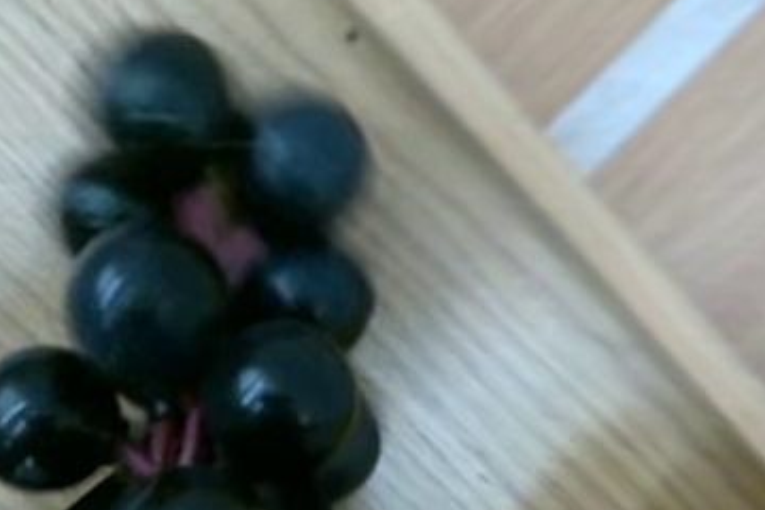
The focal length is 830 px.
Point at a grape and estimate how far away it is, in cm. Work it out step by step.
Position in the image: (202, 334)
Edges: (95, 360), (199, 250)
Size in pixels = √((199 - 95)² + (360 - 250)²) = 151 px
Real size ≈ 1.9 cm
Distance from the camera = focal length × real size / size in pixels = 830 × 1.9 / 151 = 10.4 cm
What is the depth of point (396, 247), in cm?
14.1
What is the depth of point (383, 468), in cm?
14.9
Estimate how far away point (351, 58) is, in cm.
13.4
